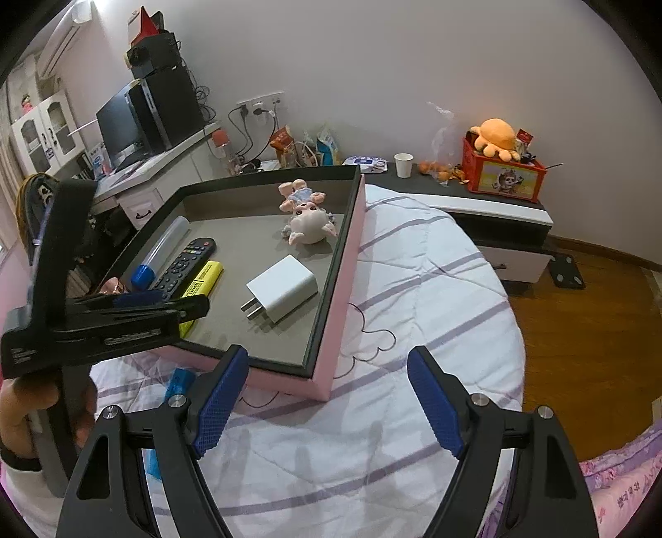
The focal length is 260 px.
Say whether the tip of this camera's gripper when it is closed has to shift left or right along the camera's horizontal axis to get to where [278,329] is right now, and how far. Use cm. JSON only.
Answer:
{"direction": "left", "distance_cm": 4.0}

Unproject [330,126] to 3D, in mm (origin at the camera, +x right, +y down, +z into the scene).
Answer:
(17, -677, 957)

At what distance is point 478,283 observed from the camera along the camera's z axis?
200 mm

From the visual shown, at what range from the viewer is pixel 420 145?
0.92 m

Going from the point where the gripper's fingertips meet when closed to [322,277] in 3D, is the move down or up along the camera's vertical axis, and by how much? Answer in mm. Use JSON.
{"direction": "up", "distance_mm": 42}

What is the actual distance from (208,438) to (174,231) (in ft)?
1.07

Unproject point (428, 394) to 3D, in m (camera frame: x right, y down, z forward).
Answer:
(0.040, 0.043, 0.087)

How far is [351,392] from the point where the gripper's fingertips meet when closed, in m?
0.05

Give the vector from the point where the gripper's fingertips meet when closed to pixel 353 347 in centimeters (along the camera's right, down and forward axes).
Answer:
(1.9, 1.2, 5.7)

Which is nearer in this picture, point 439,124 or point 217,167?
point 439,124

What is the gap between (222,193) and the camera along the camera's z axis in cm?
32.1

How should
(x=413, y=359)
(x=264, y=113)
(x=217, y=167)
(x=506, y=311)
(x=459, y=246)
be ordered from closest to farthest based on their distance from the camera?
1. (x=413, y=359)
2. (x=506, y=311)
3. (x=459, y=246)
4. (x=264, y=113)
5. (x=217, y=167)

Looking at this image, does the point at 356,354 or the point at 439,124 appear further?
the point at 439,124

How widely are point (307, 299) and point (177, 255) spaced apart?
20.8 cm

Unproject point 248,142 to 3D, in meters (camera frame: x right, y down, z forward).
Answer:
(-0.378, -0.689, 1.068)

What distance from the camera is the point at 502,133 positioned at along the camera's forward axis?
24.35 inches

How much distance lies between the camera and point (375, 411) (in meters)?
0.15

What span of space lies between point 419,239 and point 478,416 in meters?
0.21

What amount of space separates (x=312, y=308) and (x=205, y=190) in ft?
0.82

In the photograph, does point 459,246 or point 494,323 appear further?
point 459,246

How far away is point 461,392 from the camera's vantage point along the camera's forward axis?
0.246 feet

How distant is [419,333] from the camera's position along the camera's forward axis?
0.18 m

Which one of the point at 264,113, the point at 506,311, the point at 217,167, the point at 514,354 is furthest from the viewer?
the point at 217,167

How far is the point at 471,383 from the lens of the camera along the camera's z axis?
0.15m

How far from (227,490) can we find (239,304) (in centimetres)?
16.3

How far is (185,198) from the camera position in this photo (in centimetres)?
33.5

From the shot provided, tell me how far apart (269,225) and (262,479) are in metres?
0.27
